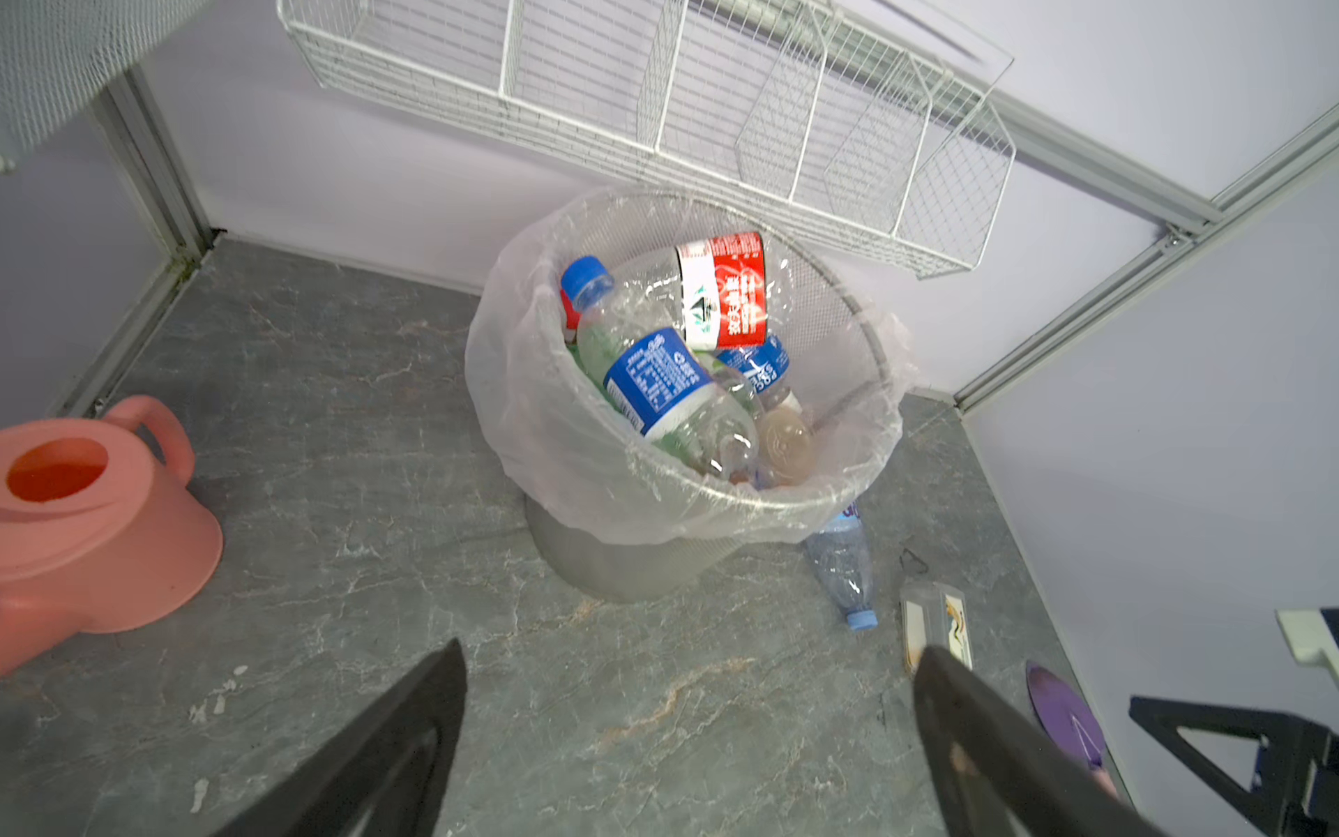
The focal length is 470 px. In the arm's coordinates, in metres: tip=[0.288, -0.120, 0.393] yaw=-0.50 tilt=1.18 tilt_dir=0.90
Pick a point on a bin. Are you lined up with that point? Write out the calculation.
Bin: pixel (615, 573)
Spot straight below the gripper: (494, 779)
Gap right in the picture ~ 0.063 m
Gap up in the picture ~ 0.133 m
Picture right, in the arm's axes = (cos(yaw), sin(yaw)) = (cos(-0.50), sin(-0.50)) = (0.878, -0.479)
Picture up, in the arm's axes = (-sin(yaw), cos(yaw)) = (0.479, 0.878)
Move = gap right * picture right + gap up * picture up = 0.063 * (0.878, -0.479) + 0.133 * (0.479, 0.878) = (0.119, 0.087) m
Goal = tip + move = (0.288, -0.120) + (0.119, 0.087) = (0.407, -0.033) m
Distance to move = sqrt(0.119**2 + 0.087**2) = 0.147 m
Lined up (within 0.02 m)? 0.147 >= 0.02, so no
